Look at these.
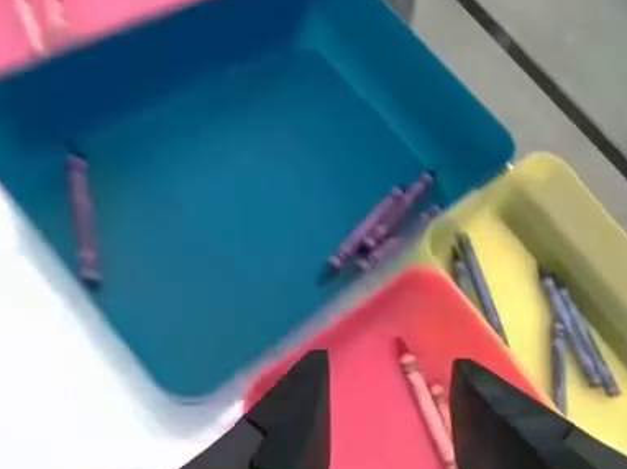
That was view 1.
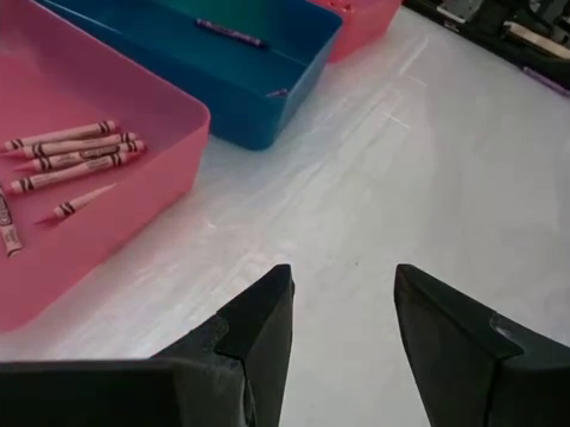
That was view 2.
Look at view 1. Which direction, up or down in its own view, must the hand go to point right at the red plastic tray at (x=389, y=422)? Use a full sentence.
In the wrist camera frame, the gripper points at the red plastic tray at (x=389, y=422) by going down.

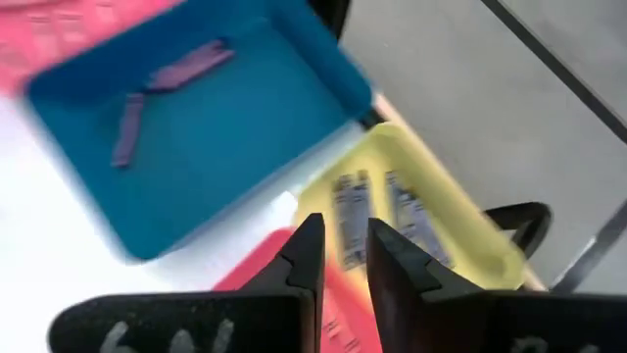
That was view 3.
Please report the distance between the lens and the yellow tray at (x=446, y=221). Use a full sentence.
Relative to the camera, the yellow tray at (x=446, y=221) sits at a depth of 30.9 cm.

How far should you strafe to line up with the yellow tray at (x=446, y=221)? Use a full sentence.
The arm's lateral step to align the jaws with the yellow tray at (x=446, y=221) is 11.5 cm right.

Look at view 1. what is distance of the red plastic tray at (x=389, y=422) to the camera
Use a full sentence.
The depth of the red plastic tray at (x=389, y=422) is 30.0 cm.

